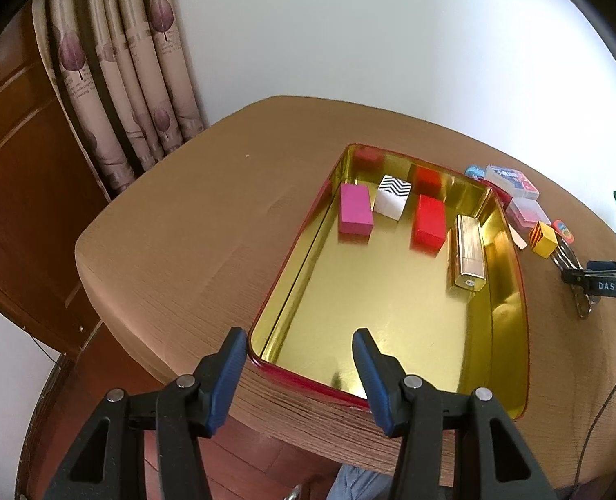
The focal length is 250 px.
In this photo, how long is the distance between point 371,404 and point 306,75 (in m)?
0.655

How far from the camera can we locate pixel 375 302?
206 millimetres

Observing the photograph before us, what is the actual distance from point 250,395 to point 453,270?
0.215 metres

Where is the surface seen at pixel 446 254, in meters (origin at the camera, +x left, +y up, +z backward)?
(-0.145, -0.003, -0.235)

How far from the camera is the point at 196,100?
2.260 ft

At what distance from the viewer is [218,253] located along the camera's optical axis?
0.252 m

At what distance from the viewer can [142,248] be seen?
262 mm

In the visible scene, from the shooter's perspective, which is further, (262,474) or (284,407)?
(262,474)

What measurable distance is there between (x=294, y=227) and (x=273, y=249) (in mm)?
36

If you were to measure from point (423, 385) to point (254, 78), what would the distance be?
74.0 cm

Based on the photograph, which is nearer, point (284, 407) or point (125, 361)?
point (284, 407)

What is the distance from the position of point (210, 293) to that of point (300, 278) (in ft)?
0.282

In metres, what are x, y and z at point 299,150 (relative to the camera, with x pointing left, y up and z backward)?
(0.013, 0.159, -0.378)

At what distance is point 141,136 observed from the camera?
0.575 metres

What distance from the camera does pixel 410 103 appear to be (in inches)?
18.22

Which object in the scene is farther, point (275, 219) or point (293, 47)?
point (293, 47)

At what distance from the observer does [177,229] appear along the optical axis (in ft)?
0.910

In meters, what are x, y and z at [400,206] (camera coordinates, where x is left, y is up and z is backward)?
(-0.097, 0.046, -0.250)

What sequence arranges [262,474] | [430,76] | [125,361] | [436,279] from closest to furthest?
[436,279] < [430,76] < [262,474] < [125,361]

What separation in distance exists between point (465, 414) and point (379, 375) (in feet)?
0.120

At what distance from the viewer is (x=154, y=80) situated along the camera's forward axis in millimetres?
511

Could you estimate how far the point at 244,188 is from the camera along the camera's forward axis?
1.047 feet

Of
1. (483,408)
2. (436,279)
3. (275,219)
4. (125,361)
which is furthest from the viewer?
(125,361)
